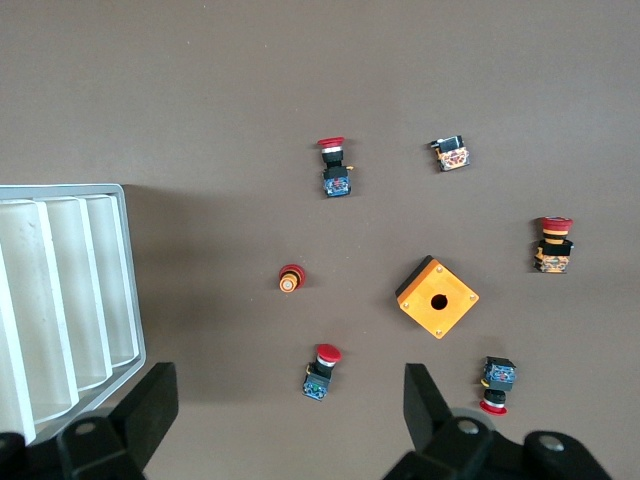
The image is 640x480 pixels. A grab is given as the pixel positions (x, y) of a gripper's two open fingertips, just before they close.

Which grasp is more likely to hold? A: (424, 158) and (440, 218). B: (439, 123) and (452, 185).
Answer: B

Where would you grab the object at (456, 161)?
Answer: [[428, 161], [468, 145]]

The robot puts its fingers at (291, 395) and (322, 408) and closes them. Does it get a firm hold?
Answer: No

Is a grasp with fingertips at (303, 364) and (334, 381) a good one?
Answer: Yes

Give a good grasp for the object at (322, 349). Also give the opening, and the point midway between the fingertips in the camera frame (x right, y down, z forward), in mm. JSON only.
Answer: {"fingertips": [[303, 361], [337, 375]], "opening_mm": 57, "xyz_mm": [-4, 189, 590]}

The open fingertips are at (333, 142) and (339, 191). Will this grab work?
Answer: No

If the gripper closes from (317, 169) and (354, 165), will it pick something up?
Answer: Yes

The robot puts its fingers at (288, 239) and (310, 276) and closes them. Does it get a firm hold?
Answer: No

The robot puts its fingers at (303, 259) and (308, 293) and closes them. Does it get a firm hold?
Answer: No

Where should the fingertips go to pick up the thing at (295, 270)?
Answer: [[287, 261], [293, 295]]

